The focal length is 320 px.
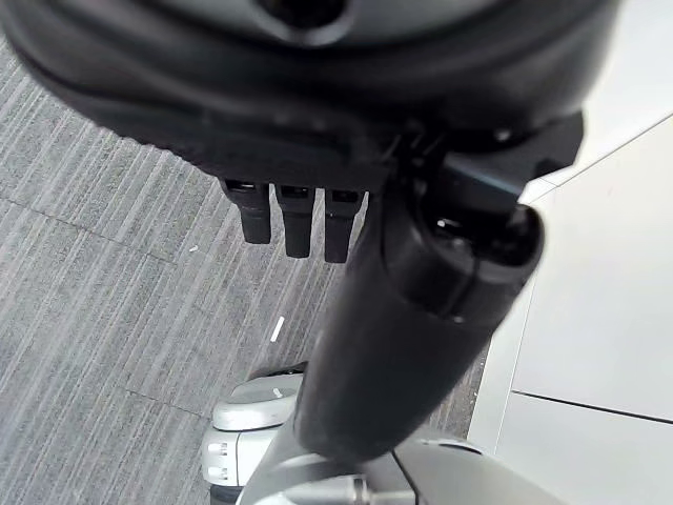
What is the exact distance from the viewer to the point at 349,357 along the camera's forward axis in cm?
7.0

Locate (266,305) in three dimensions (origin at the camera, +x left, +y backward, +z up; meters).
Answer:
(0.172, -0.648, -0.083)

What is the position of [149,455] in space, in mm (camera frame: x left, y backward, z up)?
(362, -574, -342)

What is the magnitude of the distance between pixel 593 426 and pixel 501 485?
391 mm

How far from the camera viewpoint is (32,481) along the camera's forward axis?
0.538 metres

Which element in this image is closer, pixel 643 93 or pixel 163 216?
pixel 643 93

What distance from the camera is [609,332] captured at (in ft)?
1.379

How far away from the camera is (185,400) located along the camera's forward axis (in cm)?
60.0

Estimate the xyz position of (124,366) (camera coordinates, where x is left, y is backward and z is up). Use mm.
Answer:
(421, -595, -189)

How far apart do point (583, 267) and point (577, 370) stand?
0.553ft

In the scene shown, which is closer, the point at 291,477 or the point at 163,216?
the point at 291,477

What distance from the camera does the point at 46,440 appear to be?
21.82 inches

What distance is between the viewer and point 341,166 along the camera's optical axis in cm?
6.4

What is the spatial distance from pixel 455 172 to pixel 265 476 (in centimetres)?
11.0

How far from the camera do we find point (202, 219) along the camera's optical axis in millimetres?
659

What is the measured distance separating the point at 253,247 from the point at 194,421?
0.345 meters

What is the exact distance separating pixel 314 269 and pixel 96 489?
0.544m

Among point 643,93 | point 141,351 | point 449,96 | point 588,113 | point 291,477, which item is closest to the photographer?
point 449,96

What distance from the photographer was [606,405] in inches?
15.14

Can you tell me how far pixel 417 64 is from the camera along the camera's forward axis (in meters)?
0.045

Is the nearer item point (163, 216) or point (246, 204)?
point (246, 204)

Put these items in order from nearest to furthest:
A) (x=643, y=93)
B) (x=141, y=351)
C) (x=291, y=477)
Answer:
1. (x=291, y=477)
2. (x=643, y=93)
3. (x=141, y=351)
